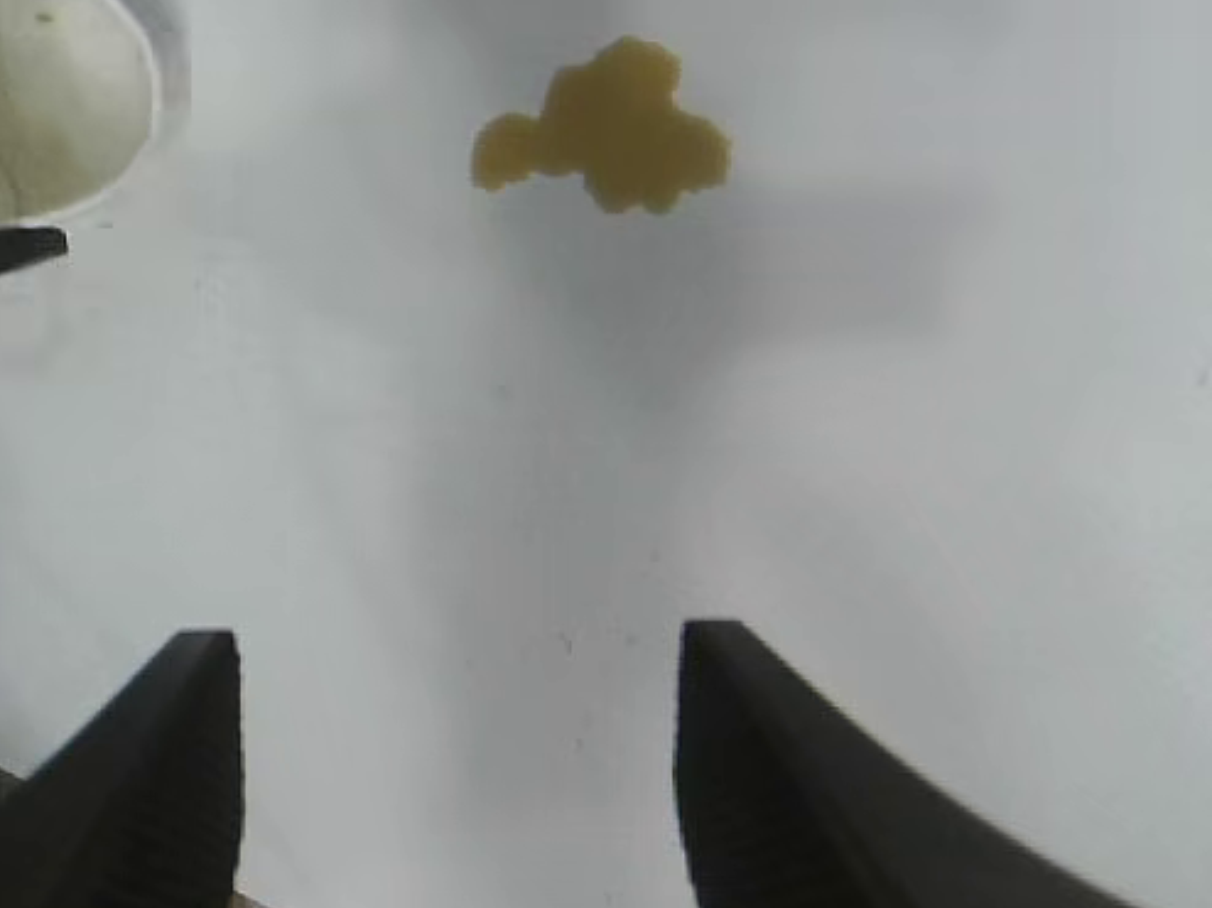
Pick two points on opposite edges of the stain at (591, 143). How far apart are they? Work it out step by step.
Actual size ≈ 3.7 cm
Edge pixels: (557, 74), (625, 210)
Size in pixels = √((625 − 557)² + (210 − 74)²) = 152 px
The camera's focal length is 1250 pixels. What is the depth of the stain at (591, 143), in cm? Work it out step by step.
Distance = focal length × actual size ÷ size in pixels = 1250 × 3.7 ÷ 152 = 30.4 cm
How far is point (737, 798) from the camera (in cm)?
10.1
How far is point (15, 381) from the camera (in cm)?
41.0
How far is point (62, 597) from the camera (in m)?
0.41
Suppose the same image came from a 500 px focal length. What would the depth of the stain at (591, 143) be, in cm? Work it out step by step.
Distance = focal length × actual size ÷ size in pixels = 500 × 3.7 ÷ 152 = 12.2 cm
